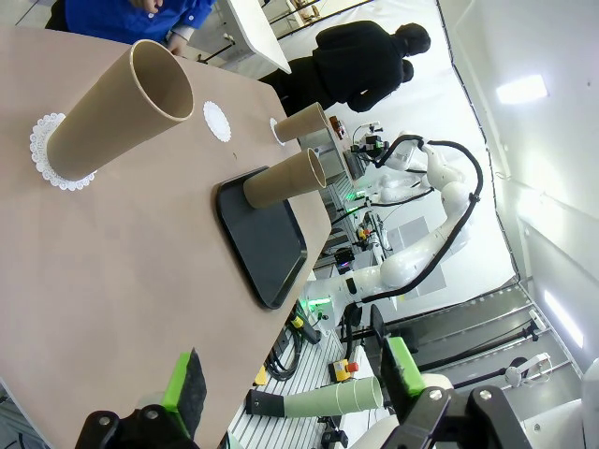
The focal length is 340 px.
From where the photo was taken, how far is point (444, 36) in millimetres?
2685

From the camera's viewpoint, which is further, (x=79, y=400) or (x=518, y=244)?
(x=518, y=244)

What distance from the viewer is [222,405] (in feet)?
1.381

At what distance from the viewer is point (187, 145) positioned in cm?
55.6

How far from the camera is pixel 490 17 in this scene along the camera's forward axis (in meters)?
2.384

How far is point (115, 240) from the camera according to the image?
355 mm

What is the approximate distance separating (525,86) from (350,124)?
175.6 centimetres

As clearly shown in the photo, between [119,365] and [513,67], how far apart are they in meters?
3.531

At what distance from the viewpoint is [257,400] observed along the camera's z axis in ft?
2.323

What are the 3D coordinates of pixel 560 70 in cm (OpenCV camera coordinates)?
(199.2, -120.1, 177.0)

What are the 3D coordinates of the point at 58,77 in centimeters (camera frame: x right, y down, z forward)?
(-29.1, -19.0, 31.7)

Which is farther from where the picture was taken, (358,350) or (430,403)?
(358,350)

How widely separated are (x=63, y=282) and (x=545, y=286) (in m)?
4.448

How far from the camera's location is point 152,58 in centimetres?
27.8

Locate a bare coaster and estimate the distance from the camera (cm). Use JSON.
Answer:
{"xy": [217, 123], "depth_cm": 69.2}

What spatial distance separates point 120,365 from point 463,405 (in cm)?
32.8

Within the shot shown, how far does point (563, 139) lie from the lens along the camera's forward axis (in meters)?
2.115
